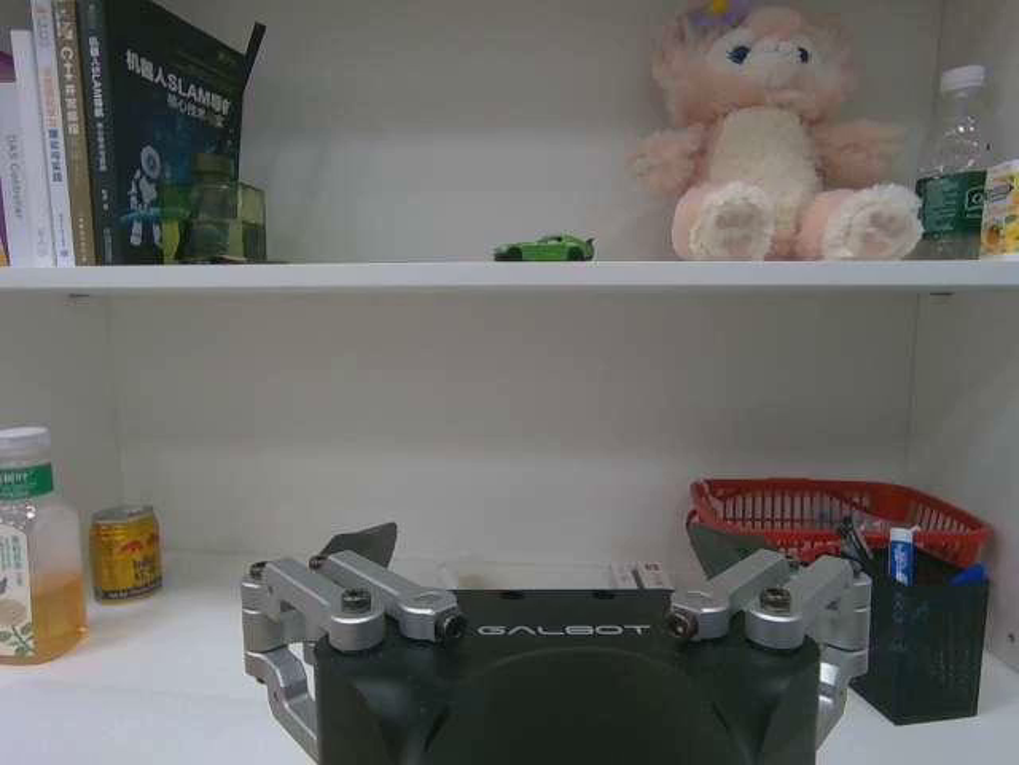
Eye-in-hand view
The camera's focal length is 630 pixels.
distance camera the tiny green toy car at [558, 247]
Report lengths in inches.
I'd say 19.8 in.
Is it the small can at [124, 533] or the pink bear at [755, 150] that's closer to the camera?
It's the pink bear.
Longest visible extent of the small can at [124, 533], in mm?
I'd say 97 mm.
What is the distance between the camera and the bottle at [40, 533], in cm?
Roughly 54.1 cm from the viewpoint.
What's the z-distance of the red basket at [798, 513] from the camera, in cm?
Maybe 71.6 cm.
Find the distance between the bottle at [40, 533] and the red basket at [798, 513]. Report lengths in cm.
approx 75.9 cm
